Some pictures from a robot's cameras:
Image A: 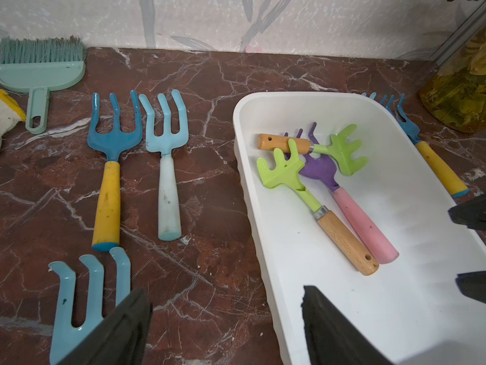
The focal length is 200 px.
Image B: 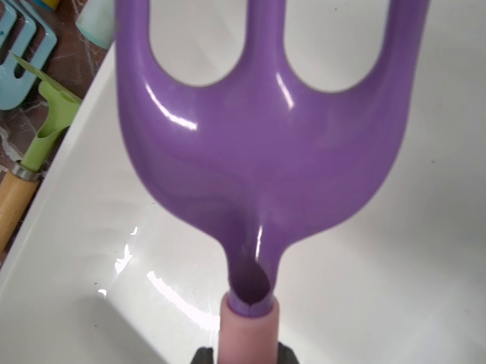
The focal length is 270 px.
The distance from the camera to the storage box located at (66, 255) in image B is seventeen centimetres.
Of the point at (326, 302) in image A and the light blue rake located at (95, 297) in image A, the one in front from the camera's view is the point at (326, 302) in image A.
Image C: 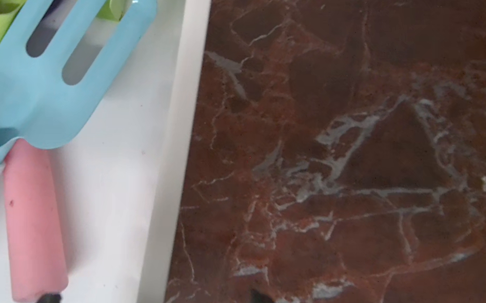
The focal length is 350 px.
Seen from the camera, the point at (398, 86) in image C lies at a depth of nineteen centimetres.
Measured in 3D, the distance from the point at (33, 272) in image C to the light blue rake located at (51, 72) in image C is eight centimetres.
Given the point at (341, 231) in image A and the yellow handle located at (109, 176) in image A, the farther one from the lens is the point at (341, 231) in image A.
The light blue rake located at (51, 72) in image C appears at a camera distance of fourteen centimetres.
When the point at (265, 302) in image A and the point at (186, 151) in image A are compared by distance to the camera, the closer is the point at (265, 302) in image A.
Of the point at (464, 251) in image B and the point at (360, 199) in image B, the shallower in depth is the point at (360, 199) in image B.
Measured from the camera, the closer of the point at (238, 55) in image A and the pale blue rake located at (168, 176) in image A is the pale blue rake located at (168, 176) in image A.
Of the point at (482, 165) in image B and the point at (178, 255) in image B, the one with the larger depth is the point at (178, 255) in image B.
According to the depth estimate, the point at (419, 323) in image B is sixteen centimetres from the camera.
